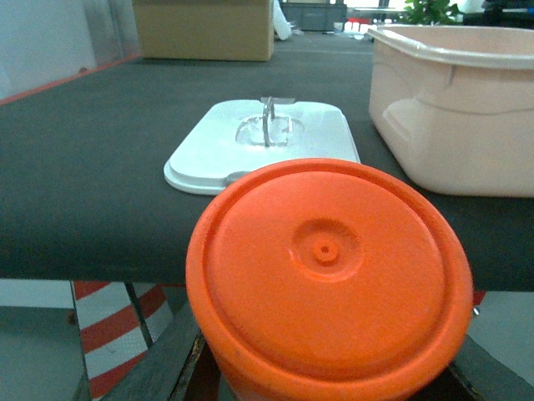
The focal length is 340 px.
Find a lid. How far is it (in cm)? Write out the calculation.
Position in the image: (329, 277)
Edges: (186, 279), (471, 279)
Span in pixels = 471 − 186 = 285 px
Physical span ≈ 5.3 cm
Distance from the camera = focal length × physical span ÷ span in pixels = 340 × 5.3 ÷ 285 = 6.3 cm
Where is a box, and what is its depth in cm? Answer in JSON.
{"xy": [451, 106], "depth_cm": 29.8}
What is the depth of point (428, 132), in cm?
32.9
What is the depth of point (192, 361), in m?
0.07
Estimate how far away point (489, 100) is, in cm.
28.5
